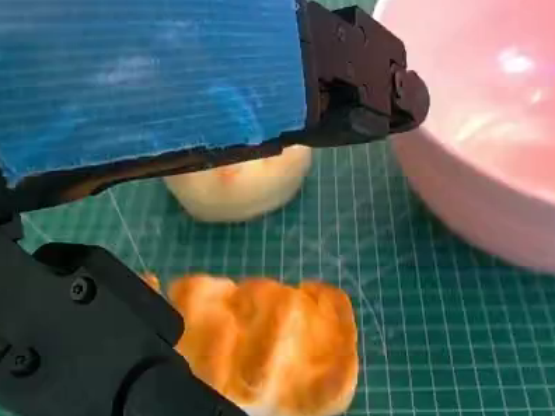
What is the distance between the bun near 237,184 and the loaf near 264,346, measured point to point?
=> 94 mm
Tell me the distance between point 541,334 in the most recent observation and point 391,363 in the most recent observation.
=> 72 mm
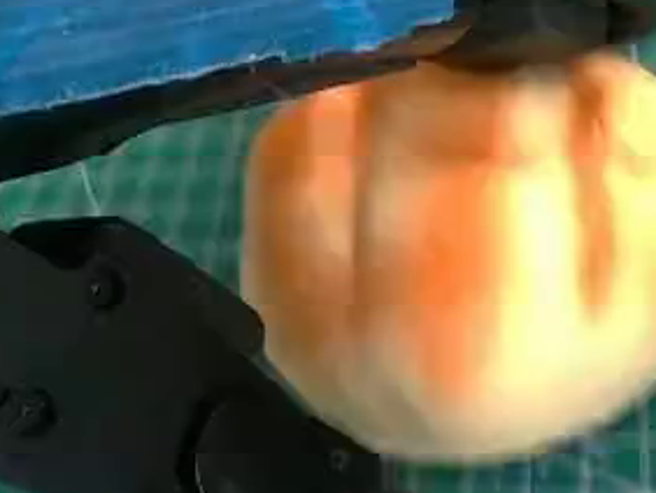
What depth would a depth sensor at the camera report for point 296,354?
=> 140 mm
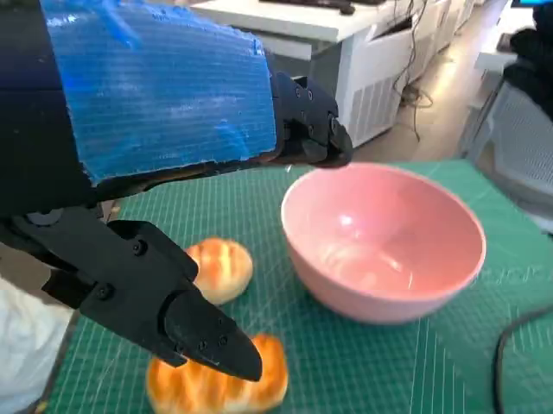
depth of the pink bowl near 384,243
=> 415 mm
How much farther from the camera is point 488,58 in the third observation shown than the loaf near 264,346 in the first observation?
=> 779 mm
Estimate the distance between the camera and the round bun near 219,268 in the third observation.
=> 343 mm
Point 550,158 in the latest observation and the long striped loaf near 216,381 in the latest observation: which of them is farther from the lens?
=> point 550,158 in the latest observation
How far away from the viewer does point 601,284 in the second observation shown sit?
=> 123 mm
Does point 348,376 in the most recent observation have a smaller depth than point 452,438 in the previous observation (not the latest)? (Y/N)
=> N
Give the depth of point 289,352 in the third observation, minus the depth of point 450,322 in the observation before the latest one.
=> 198 mm
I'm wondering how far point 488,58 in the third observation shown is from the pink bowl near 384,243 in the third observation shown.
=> 902 mm
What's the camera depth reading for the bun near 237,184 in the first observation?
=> 276 mm
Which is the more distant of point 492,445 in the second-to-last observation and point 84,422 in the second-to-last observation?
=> point 492,445 in the second-to-last observation
